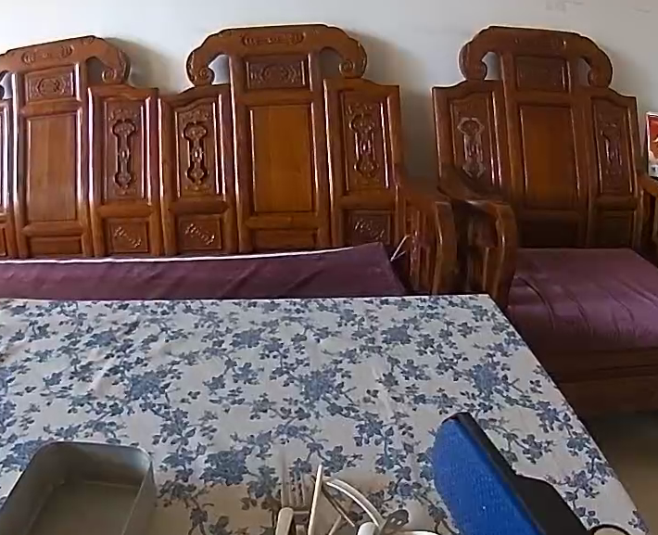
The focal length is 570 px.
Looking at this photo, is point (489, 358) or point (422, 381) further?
point (489, 358)

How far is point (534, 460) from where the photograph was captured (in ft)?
1.92

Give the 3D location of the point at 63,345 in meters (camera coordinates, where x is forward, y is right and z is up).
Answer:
(0.820, -0.412, -0.125)

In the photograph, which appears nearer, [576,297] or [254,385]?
[254,385]

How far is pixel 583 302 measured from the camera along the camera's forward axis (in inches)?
46.99

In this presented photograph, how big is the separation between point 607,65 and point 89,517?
1.81 meters

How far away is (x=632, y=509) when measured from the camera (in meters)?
0.50

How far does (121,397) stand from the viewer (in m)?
0.70

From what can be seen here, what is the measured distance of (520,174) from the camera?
162.9cm

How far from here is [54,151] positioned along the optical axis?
158.0 centimetres

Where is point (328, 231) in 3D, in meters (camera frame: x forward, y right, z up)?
(1.631, -0.001, 0.102)

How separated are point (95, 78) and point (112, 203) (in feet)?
1.29

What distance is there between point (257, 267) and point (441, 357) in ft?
2.48

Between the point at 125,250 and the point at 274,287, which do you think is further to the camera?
the point at 125,250

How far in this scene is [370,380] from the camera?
2.482 feet

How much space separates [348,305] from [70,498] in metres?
0.59

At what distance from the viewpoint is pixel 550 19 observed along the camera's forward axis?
5.216 feet

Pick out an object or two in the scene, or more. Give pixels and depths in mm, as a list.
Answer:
- carved wooden bench (159, 175): 1600 mm
